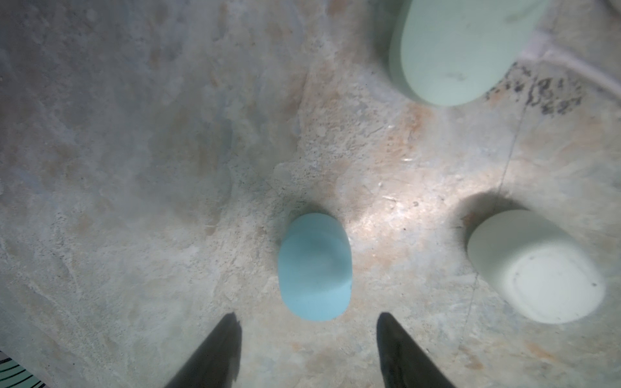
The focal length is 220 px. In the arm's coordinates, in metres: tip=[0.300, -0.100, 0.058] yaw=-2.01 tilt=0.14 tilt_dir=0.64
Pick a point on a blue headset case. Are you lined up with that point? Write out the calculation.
Blue headset case: at (314, 268)
Where the gripper would land: (312, 278)
Offset right in the picture ≈ 0.001 m
Offset up in the picture ≈ 0.006 m
Picture right, in the arm's axes = (cos(yaw), sin(yaw)) = (cos(-2.01), sin(-2.01)) = (-0.425, -0.905)
Picture up, in the arm's axes = (-sin(yaw), cos(yaw)) = (0.905, -0.425)
Move = offset right × picture right + offset up × picture up = 0.001 × (-0.425, -0.905) + 0.006 × (0.905, -0.425) = (0.005, -0.003) m
Goal = tip + move = (0.300, -0.100) + (0.005, -0.003) = (0.305, -0.103) m
Distance to move = √(0.005² + (-0.003)²) = 0.006 m
Lined up (within 0.02 m)? 0.006 < 0.02, so yes
